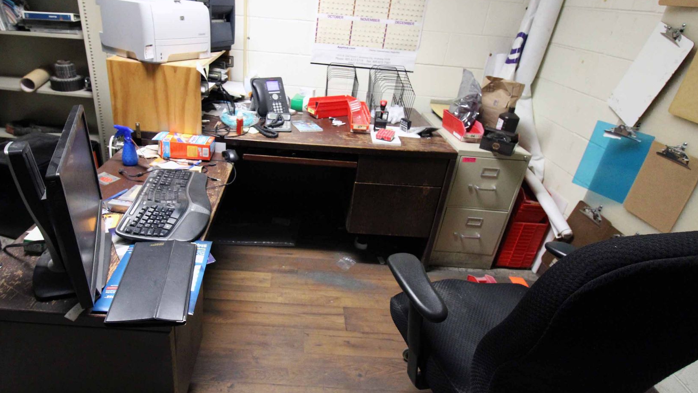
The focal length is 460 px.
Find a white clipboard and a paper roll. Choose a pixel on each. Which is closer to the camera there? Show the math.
White clipboard: at (648, 74), depth ≈ 149.3 cm
Paper roll: at (544, 36), depth ≈ 194.7 cm
Depths: 149.3 < 194.7
Closer to the camera: white clipboard
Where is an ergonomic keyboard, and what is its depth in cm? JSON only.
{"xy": [167, 208], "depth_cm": 123.2}
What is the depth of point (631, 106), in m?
1.548
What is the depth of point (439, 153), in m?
1.725
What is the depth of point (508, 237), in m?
1.954
